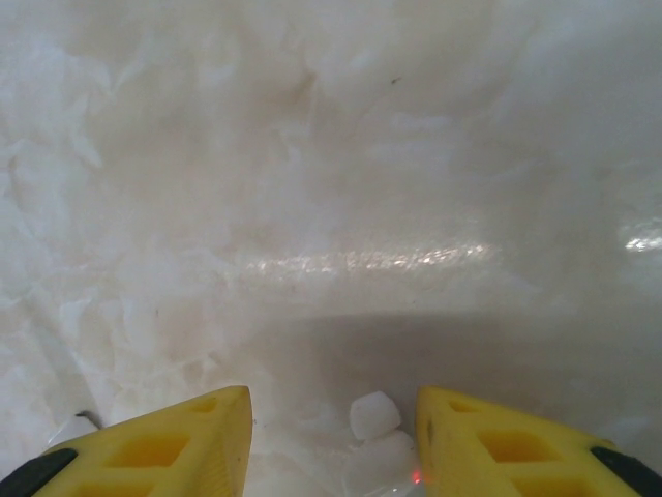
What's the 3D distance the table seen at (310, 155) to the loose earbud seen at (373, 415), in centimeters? 6.8 cm.
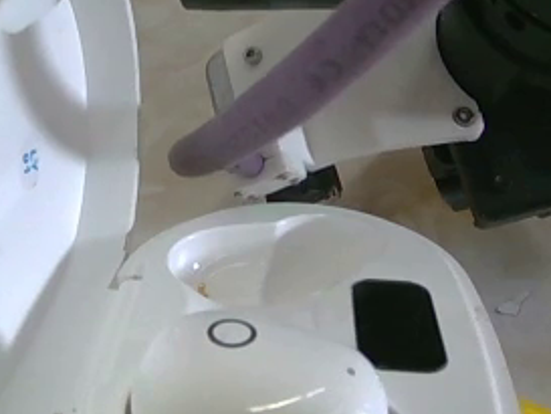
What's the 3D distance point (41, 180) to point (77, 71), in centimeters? 1.5 cm.
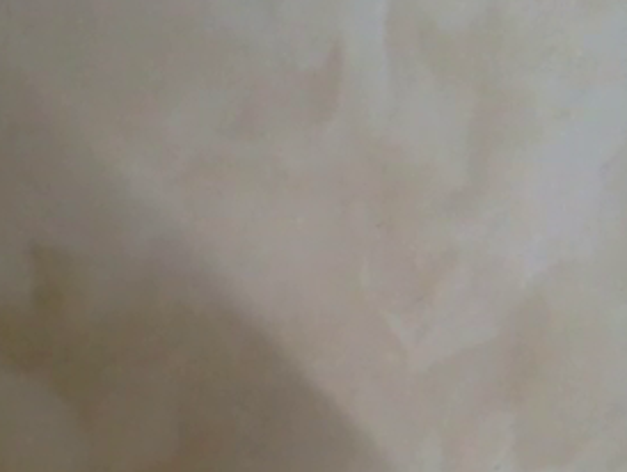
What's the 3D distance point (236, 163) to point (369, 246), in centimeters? 1.7 cm.
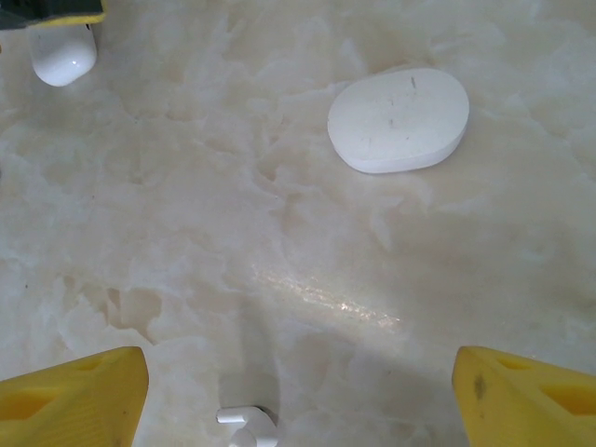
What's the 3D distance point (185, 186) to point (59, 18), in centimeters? 11.0 cm.
